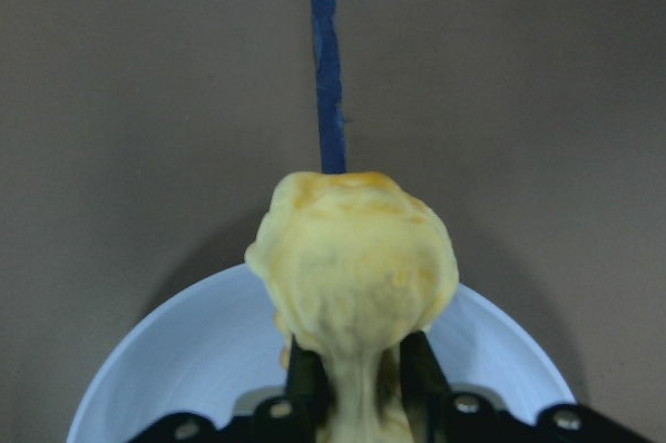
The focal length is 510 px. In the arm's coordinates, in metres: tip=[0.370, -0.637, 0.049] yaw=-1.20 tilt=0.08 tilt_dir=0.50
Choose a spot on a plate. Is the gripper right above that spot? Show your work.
Plate: at (207, 347)
Going straight down, the gripper lands at: (359, 365)
Gap right in the picture ≈ -0.058 m
Gap up in the picture ≈ -0.009 m (as if seen from straight overhead; perspective puts the point's pixel above the landing spot)
Picture right, in the arm's axes = (cos(yaw), sin(yaw)) = (cos(-1.20), sin(-1.20)) = (0.362, -0.932)
Picture up, in the arm's axes = (-sin(yaw), cos(yaw)) = (0.932, 0.362)
Move = gap right × picture right + gap up × picture up = -0.058 × (0.362, -0.932) + (-0.009) × (0.932, 0.362) = (-0.029, 0.051) m
New position = tip + move = (0.370, -0.637) + (-0.029, 0.051) = (0.341, -0.586) m
Length of the move = √((-0.029)² + 0.051²) = 0.059 m
Lined up (within 0.02 m)? 0.059 ≥ 0.02, so no
